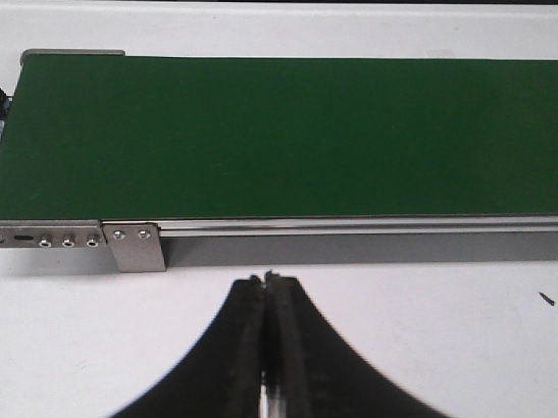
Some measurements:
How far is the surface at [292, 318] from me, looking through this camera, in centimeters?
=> The camera is 9.7 cm from the surface at [292, 318].
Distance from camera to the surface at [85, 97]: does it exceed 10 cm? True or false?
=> true
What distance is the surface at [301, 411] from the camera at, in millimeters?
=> Roughly 69 mm from the viewpoint.
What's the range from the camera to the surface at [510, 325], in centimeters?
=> It's about 37.8 cm away.
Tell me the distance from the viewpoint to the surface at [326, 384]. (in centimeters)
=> About 7.4 cm.
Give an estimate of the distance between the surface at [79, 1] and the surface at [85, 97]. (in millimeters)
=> They're about 223 mm apart.
